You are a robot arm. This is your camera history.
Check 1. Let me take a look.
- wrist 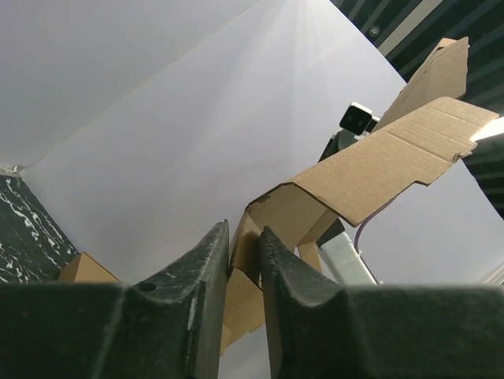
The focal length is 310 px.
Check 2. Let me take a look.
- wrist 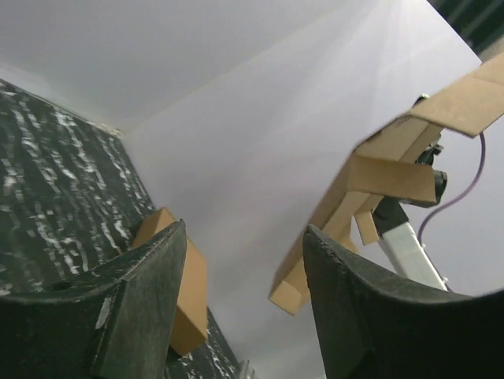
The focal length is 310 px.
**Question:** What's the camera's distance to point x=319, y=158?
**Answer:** 34.3 in

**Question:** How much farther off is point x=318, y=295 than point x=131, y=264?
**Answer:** 1.1 in

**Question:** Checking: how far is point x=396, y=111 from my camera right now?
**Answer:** 33.8 in

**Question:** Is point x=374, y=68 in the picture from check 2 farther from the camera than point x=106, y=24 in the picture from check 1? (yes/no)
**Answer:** yes

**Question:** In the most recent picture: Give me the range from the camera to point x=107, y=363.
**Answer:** 2.8 in

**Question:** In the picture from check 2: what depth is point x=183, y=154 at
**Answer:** 36.1 in

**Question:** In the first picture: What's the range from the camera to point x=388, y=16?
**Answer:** 81.6 in

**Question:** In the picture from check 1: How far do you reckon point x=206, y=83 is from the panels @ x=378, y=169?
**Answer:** 31.8 in

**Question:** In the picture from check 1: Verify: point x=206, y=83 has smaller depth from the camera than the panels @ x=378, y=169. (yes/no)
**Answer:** no

